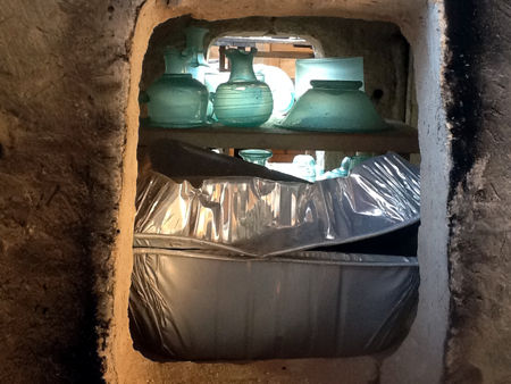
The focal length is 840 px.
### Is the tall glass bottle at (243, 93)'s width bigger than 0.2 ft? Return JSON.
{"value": true}

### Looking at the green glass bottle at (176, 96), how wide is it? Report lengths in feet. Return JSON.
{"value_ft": 0.4}

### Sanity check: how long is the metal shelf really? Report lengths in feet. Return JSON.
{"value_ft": 1.8}

